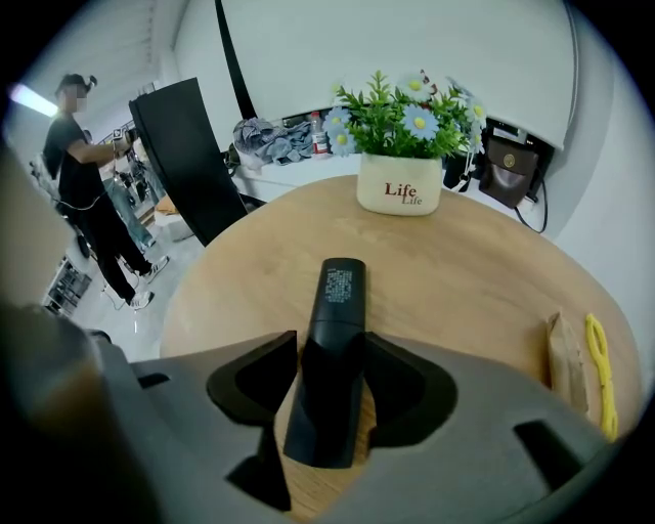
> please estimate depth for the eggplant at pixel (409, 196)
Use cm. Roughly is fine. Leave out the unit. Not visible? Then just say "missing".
missing
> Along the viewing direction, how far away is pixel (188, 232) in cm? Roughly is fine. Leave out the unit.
111
